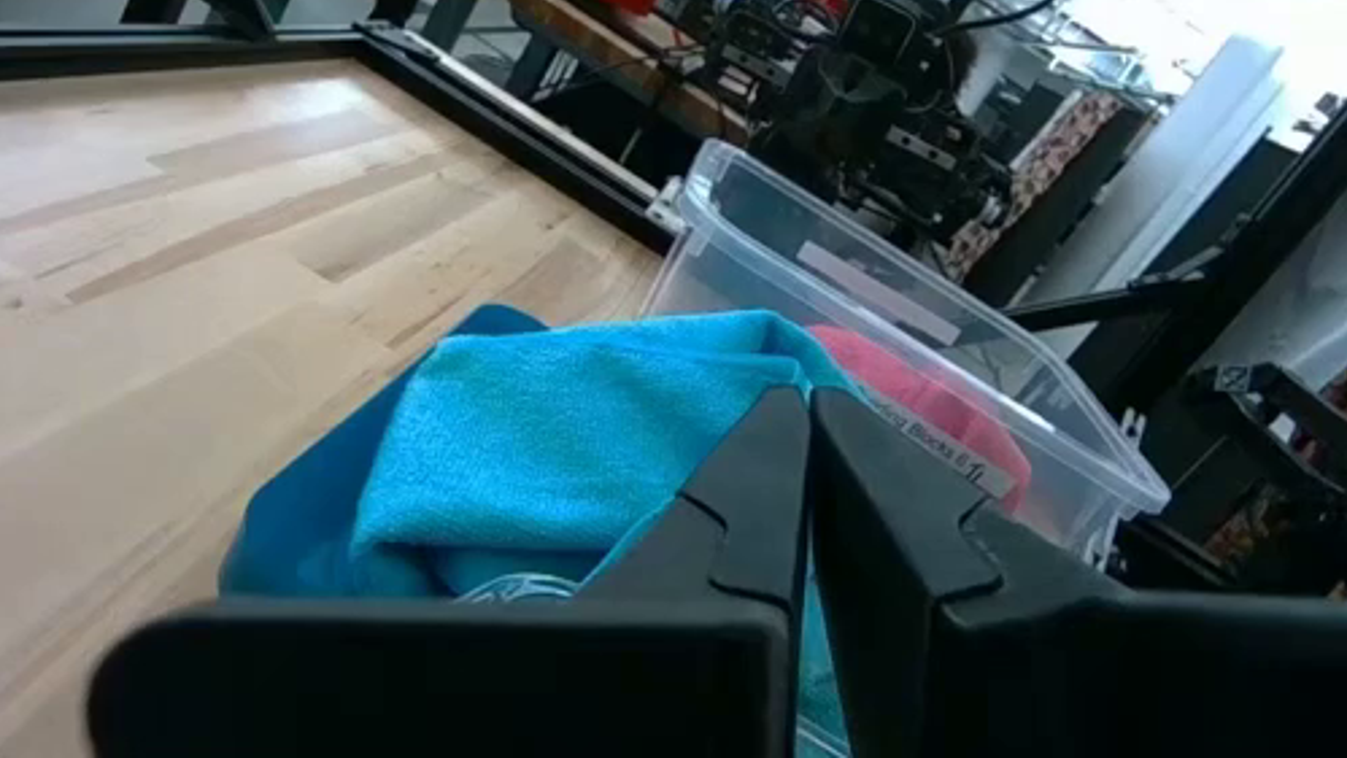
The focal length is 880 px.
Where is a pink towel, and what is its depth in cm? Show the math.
Location: (924, 397)
Endpoints: (845, 329), (1023, 486)
Apparent span = √((1023 − 845)² + (486 − 329)²) = 237 px
Actual span ≈ 9.9 cm
Distance = focal length × actual span / apparent span = 880 × 9.9 / 237 = 36.8 cm
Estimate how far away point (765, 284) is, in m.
0.345
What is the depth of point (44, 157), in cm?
39.3
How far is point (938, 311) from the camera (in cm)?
53.5
